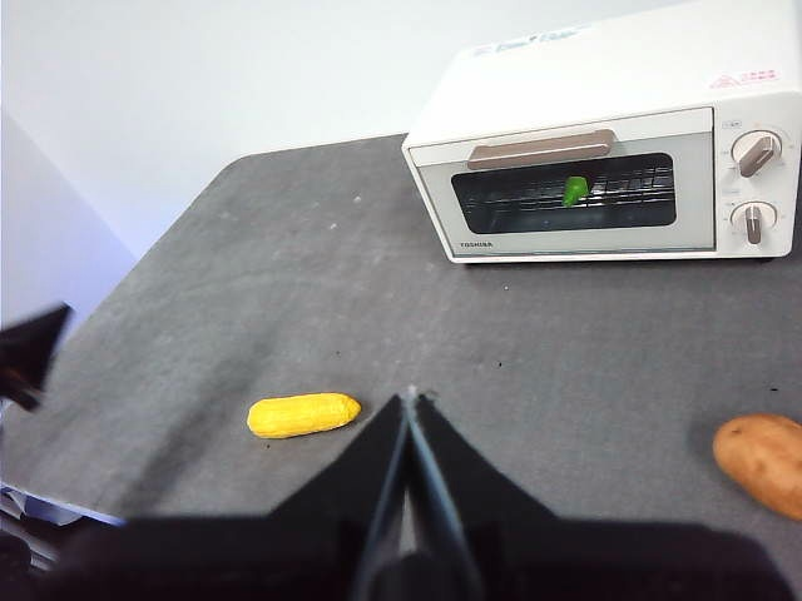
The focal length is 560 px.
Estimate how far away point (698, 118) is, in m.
0.474
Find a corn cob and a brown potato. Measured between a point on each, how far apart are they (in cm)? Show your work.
Corn cob: pixel (302, 415), depth ~ 61.1 cm
Brown potato: pixel (763, 465), depth ~ 40.6 cm
Difference across the image ~ 37.0 cm
Depth difference = 61.1 - 40.6 = 20.5 cm
Distance = sqrt(difference across the image**2 + depth difference**2) = sqrt(37.0**2 + 20.5**2) = 42.3 cm
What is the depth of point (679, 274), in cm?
60.8
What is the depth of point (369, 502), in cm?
8.3
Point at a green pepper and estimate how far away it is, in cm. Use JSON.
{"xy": [575, 190], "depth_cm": 58.3}
